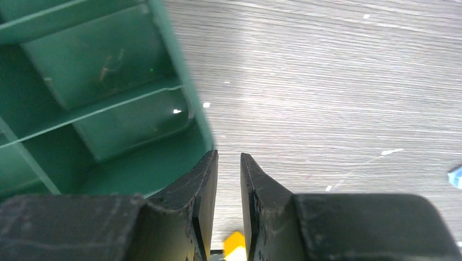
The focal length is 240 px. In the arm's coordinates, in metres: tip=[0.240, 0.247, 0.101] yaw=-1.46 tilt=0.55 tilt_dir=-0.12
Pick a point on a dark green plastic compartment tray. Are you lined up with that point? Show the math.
Dark green plastic compartment tray: pixel (104, 131)
Going straight down, the gripper lands at: (216, 117)
Offset right in the image ~ -0.106 m
Offset up in the image ~ -0.009 m
Image right, in the arm's axes = (cos(yaw), sin(yaw)) = (cos(-1.46), sin(-1.46)) = (0.111, -0.994)
Image up, in the arm's axes = (-sin(yaw), cos(yaw)) = (0.994, 0.111)
Move = offset right * image right + offset up * image up = -0.106 * (0.111, -0.994) + (-0.009) * (0.994, 0.111) = (-0.021, 0.104) m
New position = tip + move = (0.240, 0.247) + (-0.021, 0.104) = (0.219, 0.351) m
Length of the move = sqrt((-0.021)**2 + 0.104**2) = 0.106 m
Lined up (within 0.02 m)? 0.106 >= 0.02, so no
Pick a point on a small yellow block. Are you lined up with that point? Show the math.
Small yellow block: pixel (235, 242)
Going straight down, the gripper lands at: (216, 117)
Offset right in the image ~ 0.019 m
Offset up in the image ~ -0.157 m
Image right, in the arm's axes = (cos(yaw), sin(yaw)) = (cos(-1.46), sin(-1.46)) = (0.111, -0.994)
Image up, in the arm's axes = (-sin(yaw), cos(yaw)) = (0.994, 0.111)
Move = offset right * image right + offset up * image up = 0.019 * (0.111, -0.994) + (-0.157) * (0.994, 0.111) = (-0.154, -0.036) m
New position = tip + move = (0.240, 0.247) + (-0.154, -0.036) = (0.086, 0.211) m
Length of the move = sqrt((-0.154)**2 + (-0.036)**2) = 0.158 m
Lined up (within 0.02 m)? 0.158 >= 0.02, so no
